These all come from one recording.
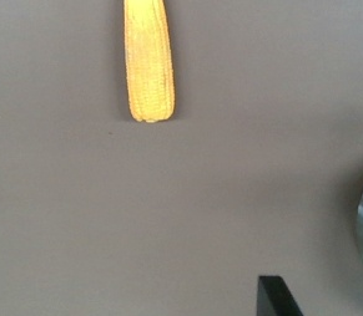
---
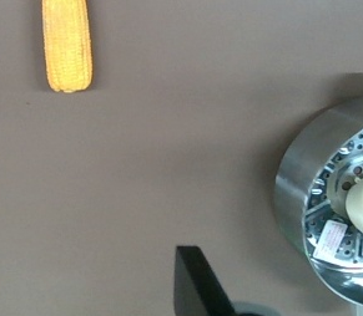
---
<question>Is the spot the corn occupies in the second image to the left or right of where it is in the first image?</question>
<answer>left</answer>
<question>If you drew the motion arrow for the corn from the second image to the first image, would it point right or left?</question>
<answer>right</answer>
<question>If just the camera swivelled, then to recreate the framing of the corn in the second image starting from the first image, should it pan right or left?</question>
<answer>right</answer>
